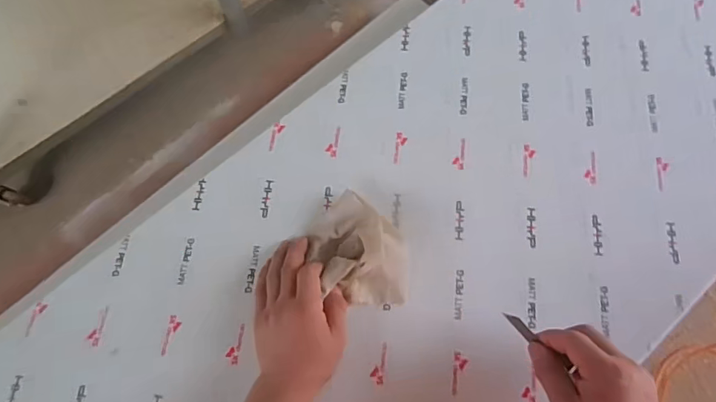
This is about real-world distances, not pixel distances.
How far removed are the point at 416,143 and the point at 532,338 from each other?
0.272m

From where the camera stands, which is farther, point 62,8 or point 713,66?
point 62,8

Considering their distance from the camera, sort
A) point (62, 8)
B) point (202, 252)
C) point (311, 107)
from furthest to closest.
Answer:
1. point (62, 8)
2. point (311, 107)
3. point (202, 252)

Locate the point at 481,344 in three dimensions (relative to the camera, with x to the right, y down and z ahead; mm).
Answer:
(137, 159, 517)

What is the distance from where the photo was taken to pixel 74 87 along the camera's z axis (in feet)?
5.477

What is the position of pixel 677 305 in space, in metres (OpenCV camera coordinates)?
(0.361, 0.118, 0.527)

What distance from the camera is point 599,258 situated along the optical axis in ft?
1.787

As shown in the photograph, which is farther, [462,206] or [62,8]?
[62,8]

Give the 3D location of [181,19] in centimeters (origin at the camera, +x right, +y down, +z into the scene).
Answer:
(-65.7, -67.7, 173.6)

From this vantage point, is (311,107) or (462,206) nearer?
(462,206)

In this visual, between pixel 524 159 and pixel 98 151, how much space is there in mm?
1552

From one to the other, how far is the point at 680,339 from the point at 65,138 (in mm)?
2045

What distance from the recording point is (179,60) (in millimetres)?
1578

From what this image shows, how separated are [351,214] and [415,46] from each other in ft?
0.875

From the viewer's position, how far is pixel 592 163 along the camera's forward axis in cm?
58.8

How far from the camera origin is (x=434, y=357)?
51.5cm

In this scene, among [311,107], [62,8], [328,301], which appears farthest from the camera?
[62,8]

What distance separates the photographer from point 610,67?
64.0 centimetres

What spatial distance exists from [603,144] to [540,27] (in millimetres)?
195

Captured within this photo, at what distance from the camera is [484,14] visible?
671 millimetres

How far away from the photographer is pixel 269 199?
23.02 inches

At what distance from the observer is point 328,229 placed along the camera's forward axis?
1.822ft

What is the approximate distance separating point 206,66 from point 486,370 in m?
1.418
